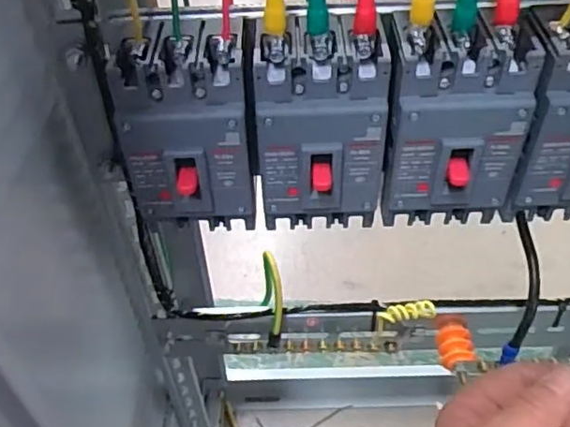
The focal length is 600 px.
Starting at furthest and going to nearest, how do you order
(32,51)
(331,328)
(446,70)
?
(331,328), (32,51), (446,70)

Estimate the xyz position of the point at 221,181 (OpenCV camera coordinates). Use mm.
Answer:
(-39, -20, 370)

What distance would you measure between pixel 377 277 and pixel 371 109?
88.1 cm

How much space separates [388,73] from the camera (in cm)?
33.4

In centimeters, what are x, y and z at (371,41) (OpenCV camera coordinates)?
(5.0, -10.0, 35.1)

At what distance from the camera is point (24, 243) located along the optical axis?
380 mm

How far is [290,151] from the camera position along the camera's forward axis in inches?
14.06

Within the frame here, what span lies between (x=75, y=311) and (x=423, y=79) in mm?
313

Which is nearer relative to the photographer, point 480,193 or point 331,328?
point 480,193

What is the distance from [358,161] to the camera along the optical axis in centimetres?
36.1

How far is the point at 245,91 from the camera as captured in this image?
13.30 inches

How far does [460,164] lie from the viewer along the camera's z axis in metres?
0.362

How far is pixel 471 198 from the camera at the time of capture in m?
0.382

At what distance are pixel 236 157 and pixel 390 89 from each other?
98 mm

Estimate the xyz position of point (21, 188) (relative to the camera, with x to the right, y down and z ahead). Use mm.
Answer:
(-164, -15, 368)

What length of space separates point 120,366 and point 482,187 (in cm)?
36.2

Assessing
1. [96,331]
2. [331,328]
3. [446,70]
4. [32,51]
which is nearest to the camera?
[446,70]

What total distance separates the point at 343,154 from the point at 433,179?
0.198 ft

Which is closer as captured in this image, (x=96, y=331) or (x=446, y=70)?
(x=446, y=70)

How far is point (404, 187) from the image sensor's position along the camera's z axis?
1.248 ft

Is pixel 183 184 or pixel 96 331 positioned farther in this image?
pixel 96 331

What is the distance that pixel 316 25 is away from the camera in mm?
339

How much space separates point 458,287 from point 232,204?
91.1cm
